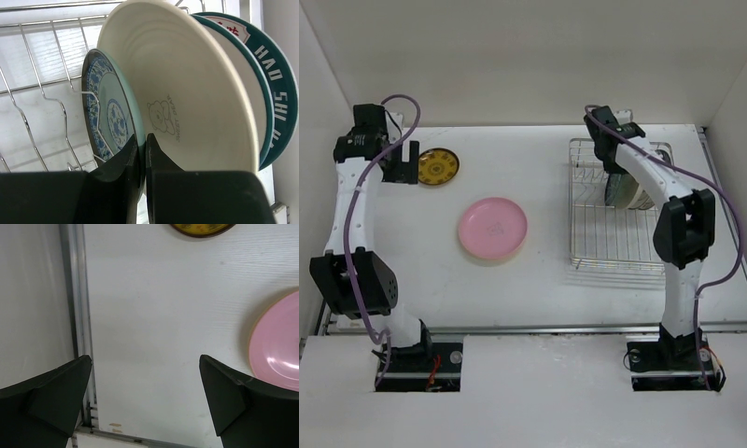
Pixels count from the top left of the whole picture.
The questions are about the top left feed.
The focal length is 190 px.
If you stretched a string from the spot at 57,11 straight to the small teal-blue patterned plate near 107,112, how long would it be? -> 13.8 centimeters
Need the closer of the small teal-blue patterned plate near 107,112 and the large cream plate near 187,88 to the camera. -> the large cream plate
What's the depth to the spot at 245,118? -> 8.6 centimeters
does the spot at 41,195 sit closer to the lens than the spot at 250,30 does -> yep
